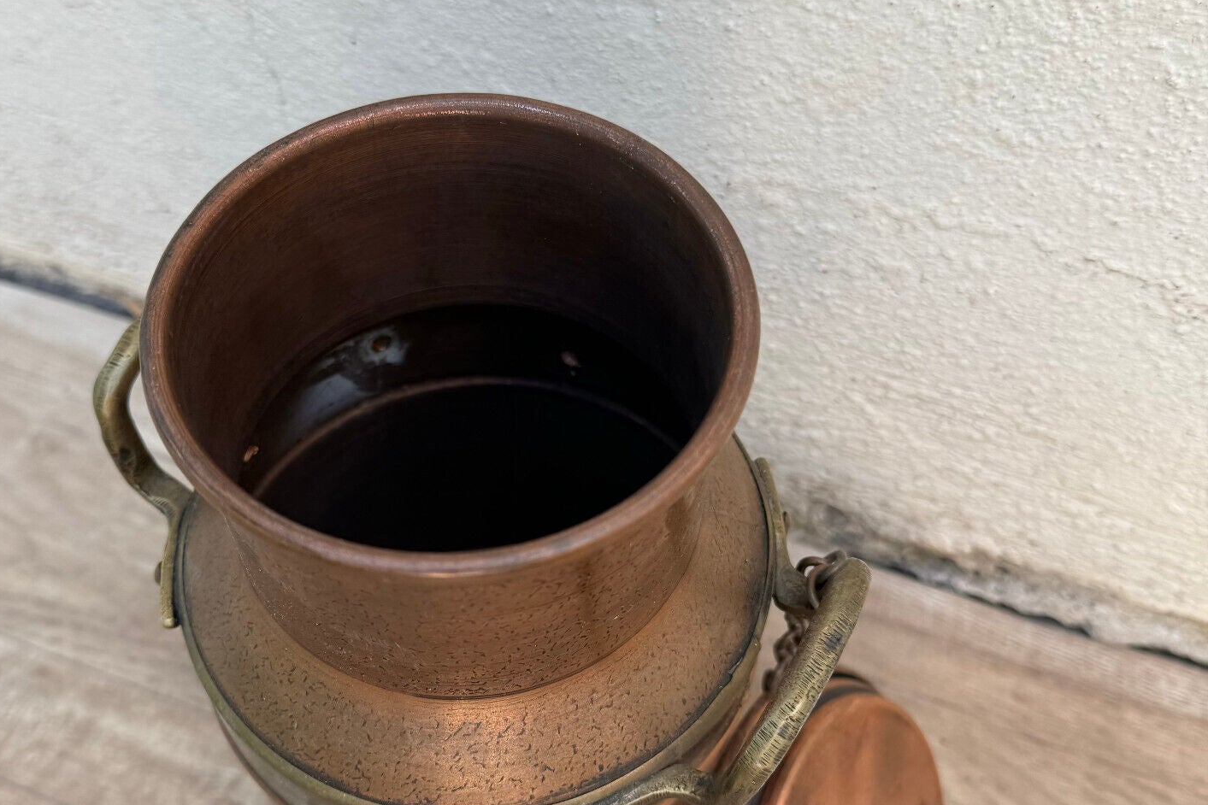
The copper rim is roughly one hundred twenty-five millimetres across.
